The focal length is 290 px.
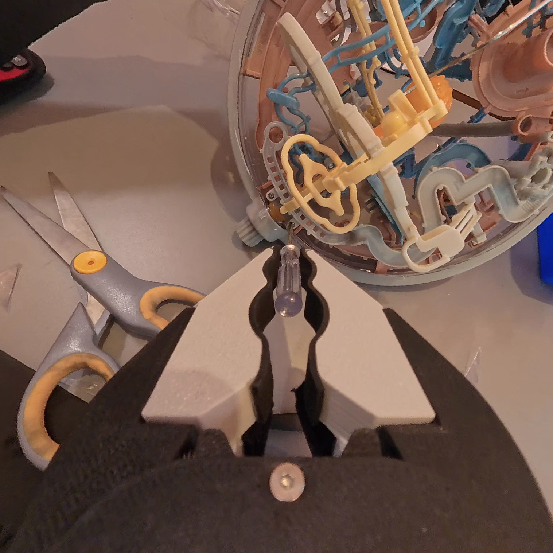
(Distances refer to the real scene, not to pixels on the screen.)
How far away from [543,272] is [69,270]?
346 millimetres

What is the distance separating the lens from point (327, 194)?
154mm

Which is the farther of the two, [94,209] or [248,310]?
[94,209]

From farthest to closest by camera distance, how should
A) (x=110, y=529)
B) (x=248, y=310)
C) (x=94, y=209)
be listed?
(x=94, y=209), (x=248, y=310), (x=110, y=529)

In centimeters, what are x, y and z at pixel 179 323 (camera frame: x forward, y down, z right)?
(8.9, 1.4, -2.9)

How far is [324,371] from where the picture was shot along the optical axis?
0.239 ft

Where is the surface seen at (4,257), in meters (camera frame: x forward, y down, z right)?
(0.192, -0.012, -0.168)

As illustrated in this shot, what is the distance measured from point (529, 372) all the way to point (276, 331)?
0.599 feet

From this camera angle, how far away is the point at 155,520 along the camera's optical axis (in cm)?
4.5

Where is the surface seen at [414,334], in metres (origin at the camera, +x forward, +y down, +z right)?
(0.083, 0.017, 0.040)

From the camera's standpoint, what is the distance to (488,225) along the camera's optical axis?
174 mm

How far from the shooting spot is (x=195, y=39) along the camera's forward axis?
0.32m

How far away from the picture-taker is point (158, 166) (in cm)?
23.8

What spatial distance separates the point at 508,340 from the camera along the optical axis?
0.682 ft

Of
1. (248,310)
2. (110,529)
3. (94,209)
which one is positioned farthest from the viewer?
(94,209)

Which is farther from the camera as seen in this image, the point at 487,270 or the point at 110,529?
the point at 487,270

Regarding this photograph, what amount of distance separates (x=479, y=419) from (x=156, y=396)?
7.2cm

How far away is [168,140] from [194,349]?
227 mm

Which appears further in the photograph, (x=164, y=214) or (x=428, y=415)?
(x=164, y=214)

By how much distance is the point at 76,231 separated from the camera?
0.657 feet

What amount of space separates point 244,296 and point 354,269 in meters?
0.12

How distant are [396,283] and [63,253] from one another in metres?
0.22

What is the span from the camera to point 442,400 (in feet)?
0.21
